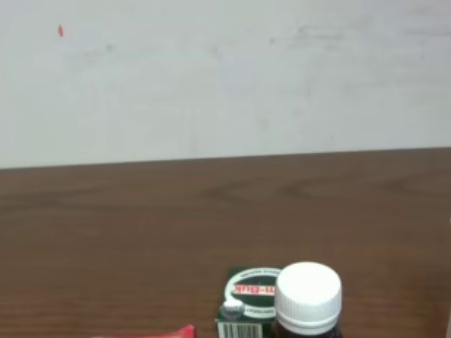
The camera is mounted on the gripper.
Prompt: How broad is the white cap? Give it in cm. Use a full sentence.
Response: The breadth of the white cap is about 2.9 cm.

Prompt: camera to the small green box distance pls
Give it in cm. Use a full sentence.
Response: The small green box lies at roughly 32.5 cm from the camera.

